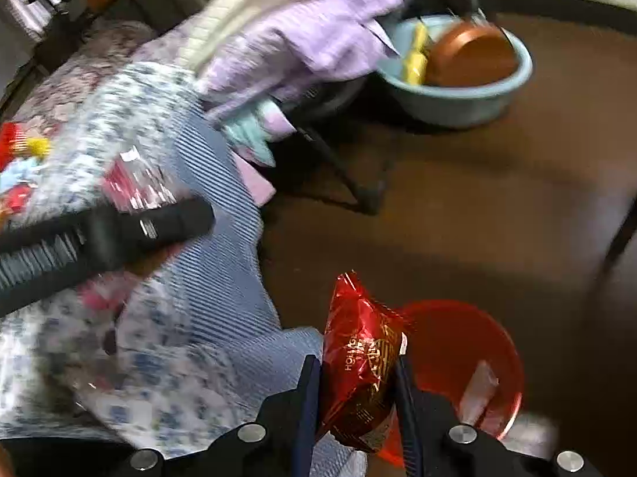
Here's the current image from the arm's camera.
Does sliding the red foil wrapper across to the red basket seen at (465, 363) bring it closer to the camera or take it farther from the camera?
farther

From what you can see, is the red foil wrapper narrow enough to fit between fingers opened to 1.4 centimetres?
no

Horizontally, relative to the red foil wrapper, is the red basket seen at (465, 363) left or right in the picture?
right

